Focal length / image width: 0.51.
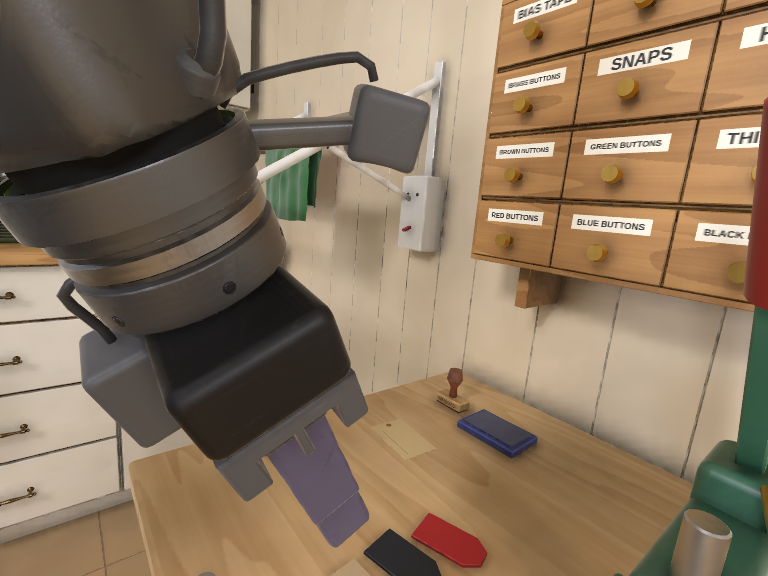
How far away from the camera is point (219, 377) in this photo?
0.10m

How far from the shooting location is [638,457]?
61.0 centimetres

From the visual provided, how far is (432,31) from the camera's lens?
2.887 feet

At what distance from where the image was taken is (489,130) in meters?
0.60

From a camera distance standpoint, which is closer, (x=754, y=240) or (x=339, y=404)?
(x=339, y=404)

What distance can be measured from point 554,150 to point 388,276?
588 mm

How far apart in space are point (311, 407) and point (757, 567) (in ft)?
0.84

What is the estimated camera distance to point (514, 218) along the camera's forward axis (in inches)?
22.68

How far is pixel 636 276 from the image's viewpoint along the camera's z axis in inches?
18.05

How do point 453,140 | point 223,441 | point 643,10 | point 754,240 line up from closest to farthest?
point 223,441
point 754,240
point 643,10
point 453,140

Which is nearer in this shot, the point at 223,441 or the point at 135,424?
the point at 223,441

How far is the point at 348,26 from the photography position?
1121mm

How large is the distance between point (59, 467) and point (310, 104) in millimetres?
1355

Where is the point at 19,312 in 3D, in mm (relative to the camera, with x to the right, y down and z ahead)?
(-974, 65, 1073)

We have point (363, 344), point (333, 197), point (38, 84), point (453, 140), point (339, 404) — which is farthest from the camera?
point (333, 197)

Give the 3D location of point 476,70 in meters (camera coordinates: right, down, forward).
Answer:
(0.183, -0.431, 0.796)

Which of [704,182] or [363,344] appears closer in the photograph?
[704,182]

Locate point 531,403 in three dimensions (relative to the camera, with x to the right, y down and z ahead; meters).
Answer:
(0.274, 0.215, 0.747)

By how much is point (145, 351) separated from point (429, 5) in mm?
1006

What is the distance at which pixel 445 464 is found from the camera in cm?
53.7

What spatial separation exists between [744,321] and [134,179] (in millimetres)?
660

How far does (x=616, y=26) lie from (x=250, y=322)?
554 millimetres

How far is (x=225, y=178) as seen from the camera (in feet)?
0.34
